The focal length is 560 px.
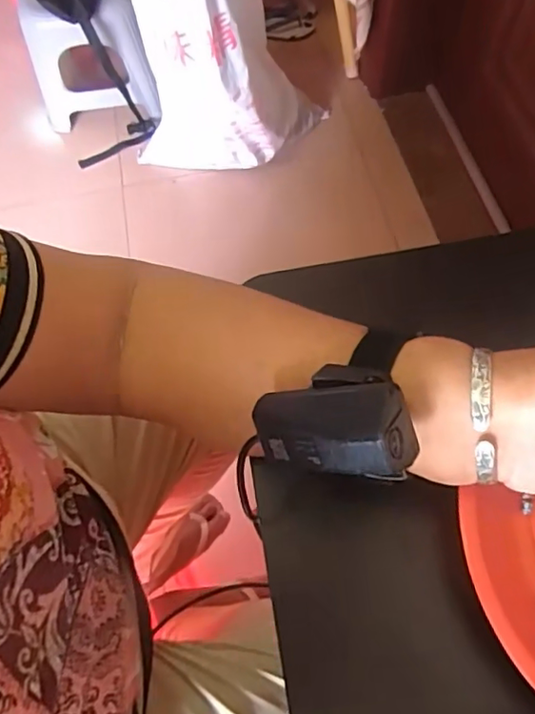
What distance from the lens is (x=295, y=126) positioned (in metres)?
1.270

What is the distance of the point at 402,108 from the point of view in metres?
1.445

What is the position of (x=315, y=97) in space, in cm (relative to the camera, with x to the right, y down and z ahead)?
(13.8, -73.3, 145.6)

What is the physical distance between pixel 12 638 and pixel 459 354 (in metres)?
0.227

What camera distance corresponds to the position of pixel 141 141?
4.548 ft

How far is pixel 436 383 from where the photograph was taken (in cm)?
24.6

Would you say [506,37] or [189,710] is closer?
[189,710]

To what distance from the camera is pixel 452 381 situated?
24.4 cm

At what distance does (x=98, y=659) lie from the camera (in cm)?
34.2

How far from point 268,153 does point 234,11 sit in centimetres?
34.6

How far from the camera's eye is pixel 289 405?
24.9 centimetres

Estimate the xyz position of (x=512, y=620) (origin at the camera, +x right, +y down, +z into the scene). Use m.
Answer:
(0.122, 0.125, 0.291)

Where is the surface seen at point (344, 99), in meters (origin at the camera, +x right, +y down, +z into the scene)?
(0.219, -0.730, 1.458)

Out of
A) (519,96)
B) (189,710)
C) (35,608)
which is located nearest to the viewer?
(35,608)

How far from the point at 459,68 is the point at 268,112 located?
0.553 m

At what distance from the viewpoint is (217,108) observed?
3.743ft

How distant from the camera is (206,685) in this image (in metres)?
0.455

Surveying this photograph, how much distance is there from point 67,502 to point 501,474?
25.3cm

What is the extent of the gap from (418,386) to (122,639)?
0.769ft

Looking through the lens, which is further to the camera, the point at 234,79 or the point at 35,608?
the point at 234,79

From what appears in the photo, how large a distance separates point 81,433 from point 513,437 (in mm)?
383

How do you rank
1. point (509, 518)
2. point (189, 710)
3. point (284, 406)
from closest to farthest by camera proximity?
1. point (284, 406)
2. point (509, 518)
3. point (189, 710)
